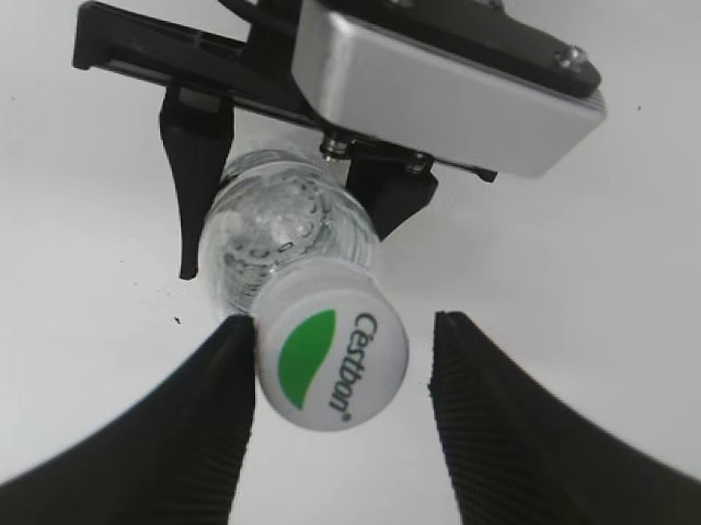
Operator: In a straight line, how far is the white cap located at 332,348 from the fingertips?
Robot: 21 mm
